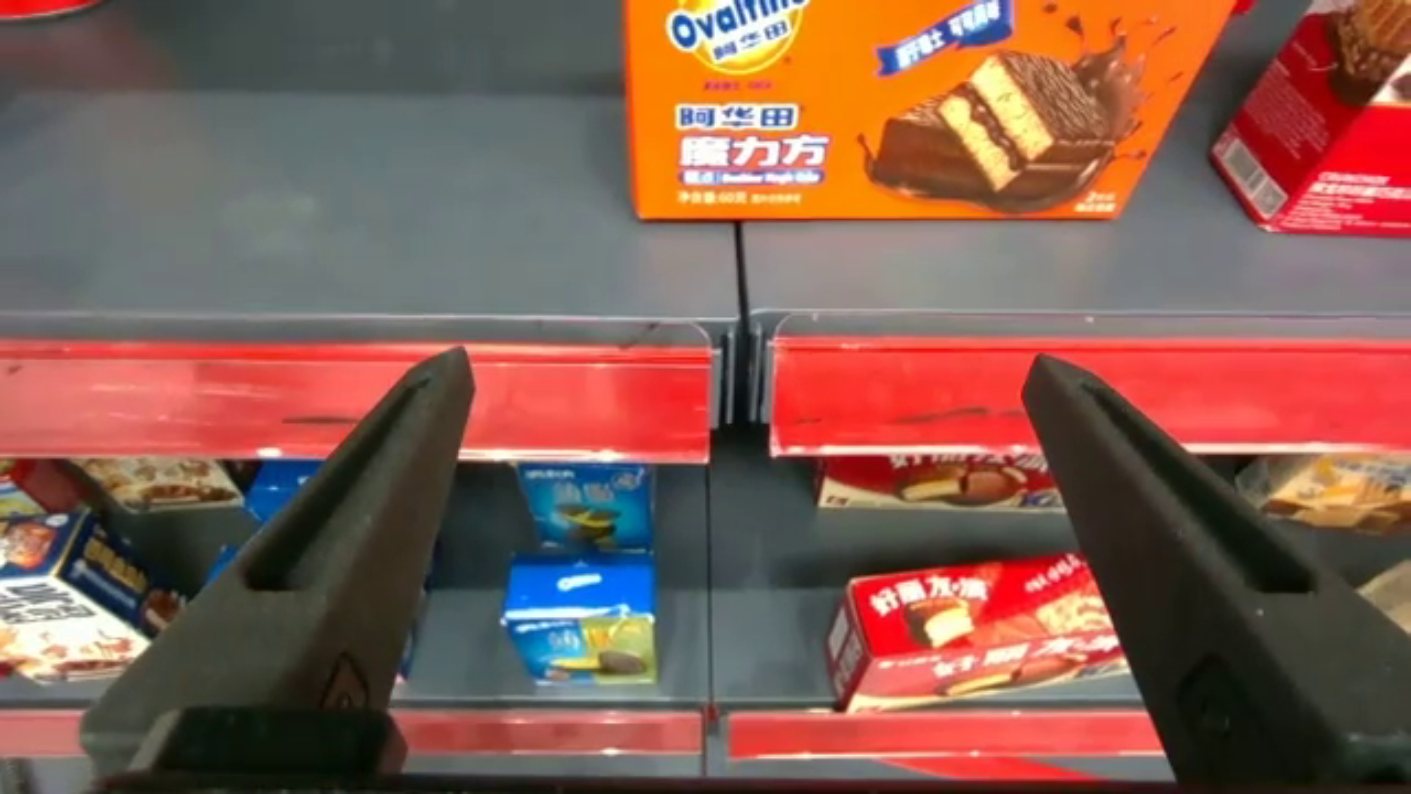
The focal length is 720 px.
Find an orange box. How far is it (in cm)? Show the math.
Position in the image: (953, 109)
Edge pixels: (631, 109), (1176, 109)
Span in the image = 1176 - 631 = 545 px
Actual span ~ 17.6 cm
Depth = focal length * actual span / span in the image = 720 * 17.6 / 545 = 23.3 cm
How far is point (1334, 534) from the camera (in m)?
0.639
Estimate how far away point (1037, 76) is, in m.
0.224
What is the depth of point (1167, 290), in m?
0.241
